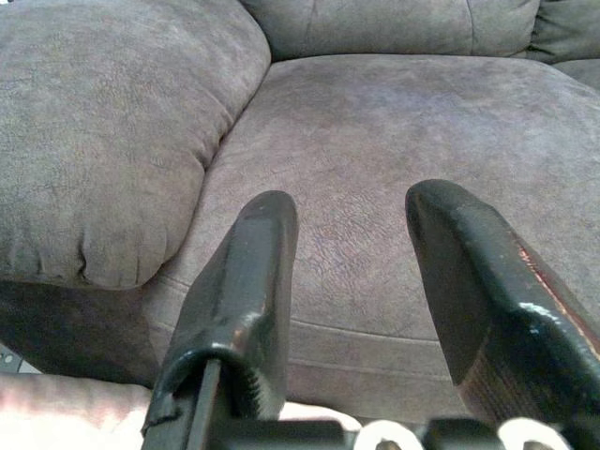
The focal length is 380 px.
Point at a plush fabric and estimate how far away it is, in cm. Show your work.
Pixel: (301, 28)
Endpoints: (263, 30), (531, 30)
Apparent size = 531 - 263 = 268 px
Real size ≈ 42.7 cm
Distance from the camera = focal length × real size / apparent size = 380 × 42.7 / 268 = 60.5 cm
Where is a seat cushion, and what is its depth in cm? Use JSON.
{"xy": [338, 131], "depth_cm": 38.9}
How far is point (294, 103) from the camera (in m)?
0.447
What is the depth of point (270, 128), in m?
0.407
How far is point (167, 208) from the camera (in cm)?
28.2
